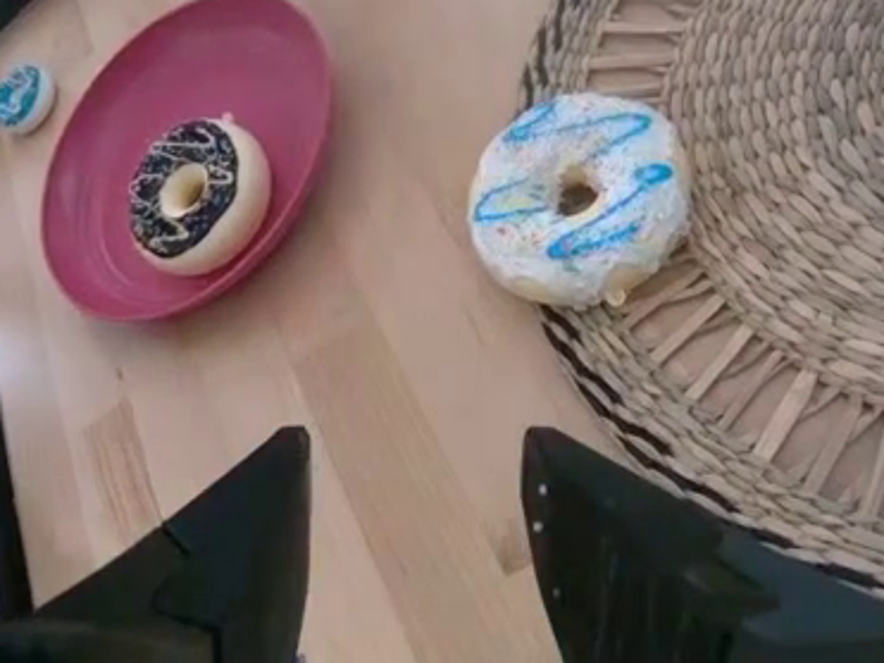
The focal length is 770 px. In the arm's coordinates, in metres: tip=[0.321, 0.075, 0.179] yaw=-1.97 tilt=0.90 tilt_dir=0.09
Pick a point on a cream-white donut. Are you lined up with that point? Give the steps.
Cream-white donut: pixel (577, 196)
Going straight down, the gripper lands at: (677, 574)
Error right in the image ≈ -0.012 m
Error up in the image ≈ 0.138 m
Image right, in the arm's axes = (cos(yaw), sin(yaw)) = (cos(-1.97), sin(-1.97)) = (-0.389, -0.921)
Image up, in the arm's axes = (-sin(yaw), cos(yaw)) = (0.921, -0.389)
Move = error right × image right + error up × image up = -0.012 × (-0.389, -0.921) + 0.138 × (0.921, -0.389) = (0.132, -0.043) m
Goal = tip + move = (0.321, 0.075) + (0.132, -0.043) = (0.453, 0.032) m
Distance to move = √(0.132² + (-0.043)²) = 0.139 m
Lined up (within 0.02 m)? 0.139 ≥ 0.02, so no
